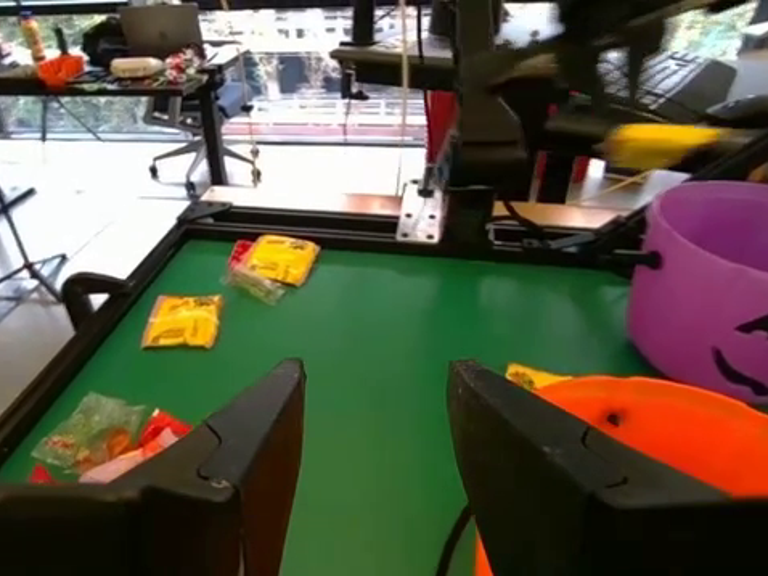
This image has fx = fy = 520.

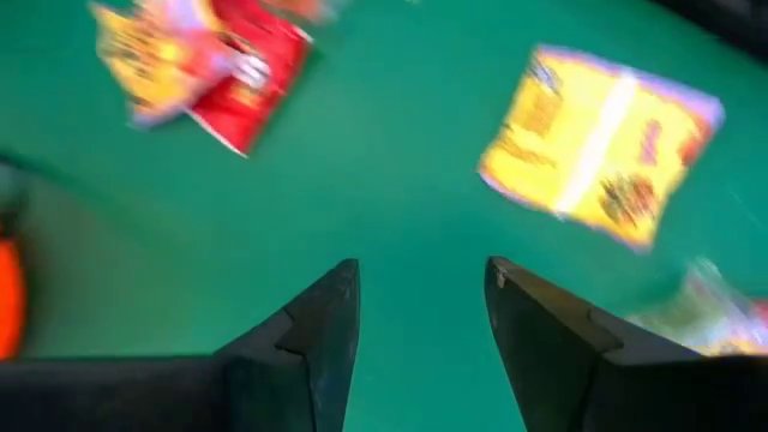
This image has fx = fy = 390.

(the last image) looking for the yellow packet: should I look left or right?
right
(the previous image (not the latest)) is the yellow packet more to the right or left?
left
